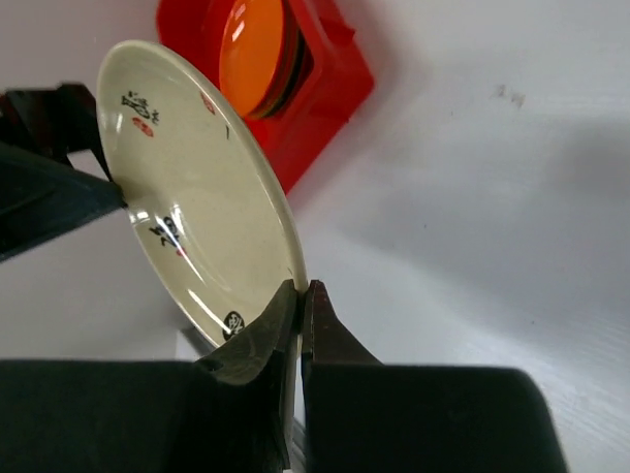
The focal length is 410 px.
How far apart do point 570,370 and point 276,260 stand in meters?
0.208

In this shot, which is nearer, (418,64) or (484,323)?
(484,323)

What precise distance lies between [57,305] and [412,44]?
69.9 centimetres

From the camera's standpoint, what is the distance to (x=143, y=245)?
0.783ft

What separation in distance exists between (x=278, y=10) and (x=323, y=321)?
1.334ft

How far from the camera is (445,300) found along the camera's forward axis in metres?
0.324

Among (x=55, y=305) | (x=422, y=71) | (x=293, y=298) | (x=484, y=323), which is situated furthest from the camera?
(x=55, y=305)

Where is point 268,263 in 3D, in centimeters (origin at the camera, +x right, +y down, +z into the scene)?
(-2.0, 1.2, 17.7)

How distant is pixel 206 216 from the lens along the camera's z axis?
0.659 ft

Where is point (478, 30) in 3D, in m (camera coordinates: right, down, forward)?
(0.121, -0.153, 0.296)

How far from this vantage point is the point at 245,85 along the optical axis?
1.570 ft

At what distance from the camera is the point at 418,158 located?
1.126 feet

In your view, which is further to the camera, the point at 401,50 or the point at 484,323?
the point at 401,50

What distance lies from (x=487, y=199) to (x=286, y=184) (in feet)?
0.816

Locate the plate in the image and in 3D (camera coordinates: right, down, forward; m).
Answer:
(192, 183), at (-0.059, -0.026, 0.196)

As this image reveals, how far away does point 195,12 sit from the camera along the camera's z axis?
0.682 m

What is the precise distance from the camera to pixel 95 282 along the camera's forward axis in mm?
727

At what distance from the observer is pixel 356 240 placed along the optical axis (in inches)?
16.07
